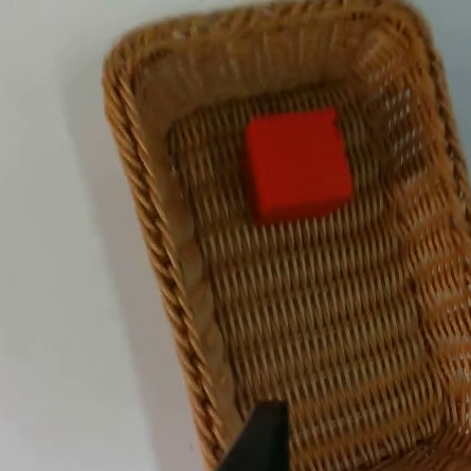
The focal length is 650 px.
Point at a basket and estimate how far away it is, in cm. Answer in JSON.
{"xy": [361, 314], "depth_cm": 40.4}
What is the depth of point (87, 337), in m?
0.385
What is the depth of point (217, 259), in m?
0.389
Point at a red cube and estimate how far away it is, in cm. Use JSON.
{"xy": [297, 164], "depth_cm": 34.9}
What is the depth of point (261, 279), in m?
0.393
